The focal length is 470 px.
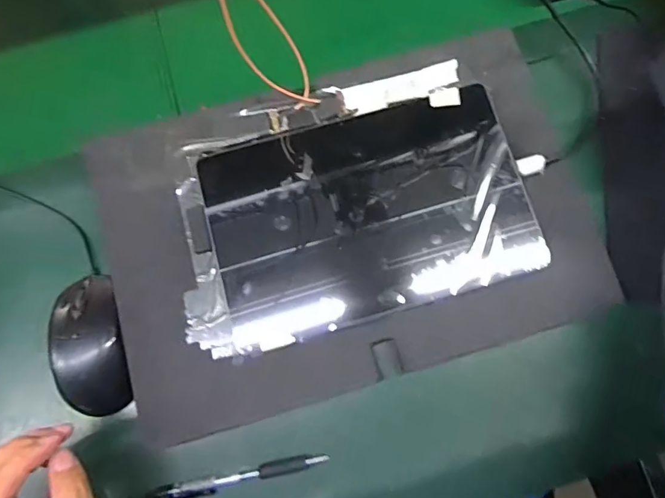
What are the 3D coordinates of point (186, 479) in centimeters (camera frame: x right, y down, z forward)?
(-11.3, 18.0, 38.6)

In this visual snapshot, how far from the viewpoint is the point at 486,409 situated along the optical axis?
37.8 centimetres

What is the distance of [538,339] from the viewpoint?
1.224 ft

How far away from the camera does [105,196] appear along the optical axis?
0.421 metres

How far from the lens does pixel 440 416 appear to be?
0.387 m

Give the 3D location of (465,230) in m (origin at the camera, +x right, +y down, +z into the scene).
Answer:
(0.107, -0.015, 0.371)

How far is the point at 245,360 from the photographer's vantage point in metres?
0.370

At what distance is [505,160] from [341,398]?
0.233 metres

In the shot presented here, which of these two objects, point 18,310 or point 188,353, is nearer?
point 188,353

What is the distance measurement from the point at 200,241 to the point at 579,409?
32.6 centimetres

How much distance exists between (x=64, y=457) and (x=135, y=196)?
0.655 ft

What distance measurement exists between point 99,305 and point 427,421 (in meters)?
0.279

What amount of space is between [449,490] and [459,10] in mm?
441

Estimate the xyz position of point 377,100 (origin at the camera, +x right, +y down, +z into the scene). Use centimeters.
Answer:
(4.0, -12.9, 40.2)

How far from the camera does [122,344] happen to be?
15.27 inches

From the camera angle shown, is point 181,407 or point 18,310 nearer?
point 181,407

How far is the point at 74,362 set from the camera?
386 millimetres

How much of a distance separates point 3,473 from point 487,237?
1.181 ft

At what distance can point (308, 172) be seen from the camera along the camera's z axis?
0.675 metres

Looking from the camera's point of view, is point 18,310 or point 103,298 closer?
point 103,298

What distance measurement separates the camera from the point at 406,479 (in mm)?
384
